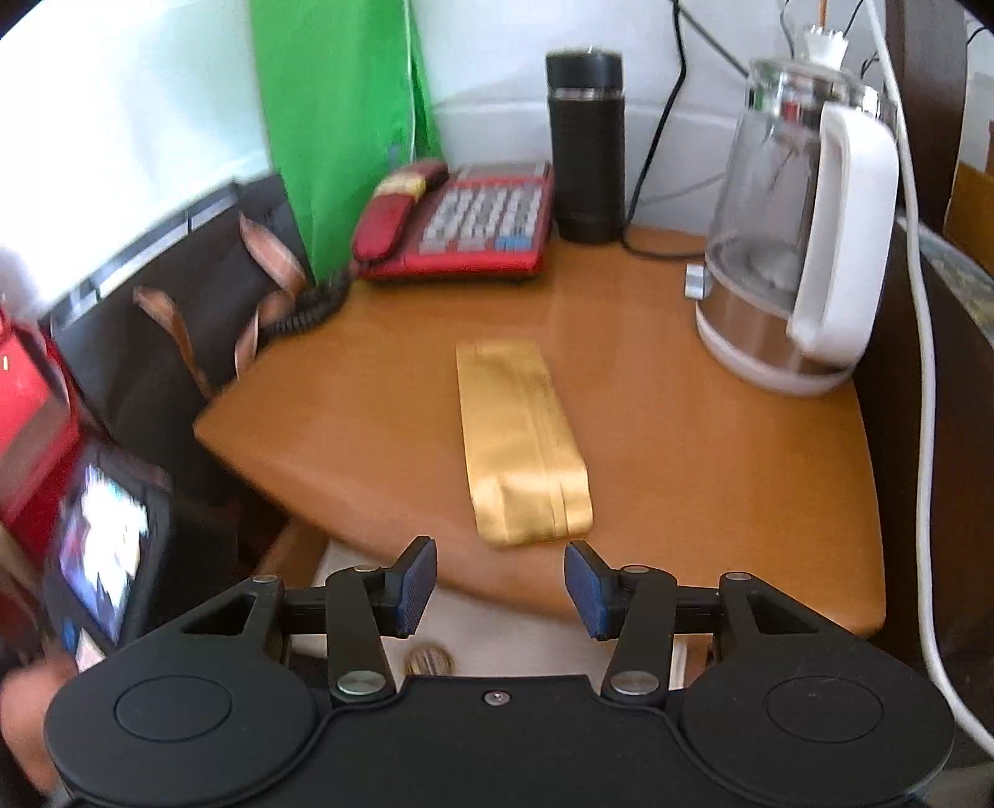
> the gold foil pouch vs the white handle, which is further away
the gold foil pouch
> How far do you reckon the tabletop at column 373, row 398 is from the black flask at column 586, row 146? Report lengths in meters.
0.281 meters
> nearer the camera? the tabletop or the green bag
the tabletop
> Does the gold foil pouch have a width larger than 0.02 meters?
yes
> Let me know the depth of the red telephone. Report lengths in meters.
0.380 meters
